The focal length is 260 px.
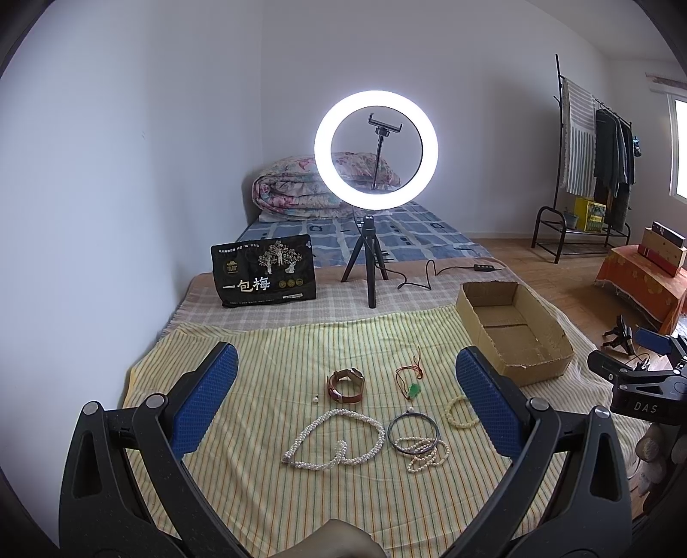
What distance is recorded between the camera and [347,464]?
26.4cm

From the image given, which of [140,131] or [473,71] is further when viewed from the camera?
[473,71]

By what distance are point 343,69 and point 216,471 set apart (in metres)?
1.929

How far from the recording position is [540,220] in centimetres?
167.5

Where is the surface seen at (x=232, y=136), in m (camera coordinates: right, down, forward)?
(-0.488, -0.585, 0.968)

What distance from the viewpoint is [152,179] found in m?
0.451

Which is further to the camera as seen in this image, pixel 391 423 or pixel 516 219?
pixel 516 219

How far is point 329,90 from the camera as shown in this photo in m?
1.416

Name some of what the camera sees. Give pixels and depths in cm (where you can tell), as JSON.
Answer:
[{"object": "white pearl necklace", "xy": [339, 442]}, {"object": "tiny loose pearl", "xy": [316, 400], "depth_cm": 35.5}, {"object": "cable", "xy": [434, 273]}, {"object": "cream bead bracelet", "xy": [460, 412]}, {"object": "black snack bag", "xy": [265, 271], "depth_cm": 57.7}, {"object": "green pendant", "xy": [413, 389], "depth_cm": 36.6}]

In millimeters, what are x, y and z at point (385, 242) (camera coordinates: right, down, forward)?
(157, -112, 1012)

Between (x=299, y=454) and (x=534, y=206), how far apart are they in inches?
98.10

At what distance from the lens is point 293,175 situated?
117.3cm

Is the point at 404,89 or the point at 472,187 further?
the point at 472,187

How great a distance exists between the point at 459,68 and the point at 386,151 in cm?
89.5

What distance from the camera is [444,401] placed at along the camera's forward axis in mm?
343

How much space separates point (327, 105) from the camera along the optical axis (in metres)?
1.466

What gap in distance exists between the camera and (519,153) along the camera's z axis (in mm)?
1652

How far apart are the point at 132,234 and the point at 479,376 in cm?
57.7
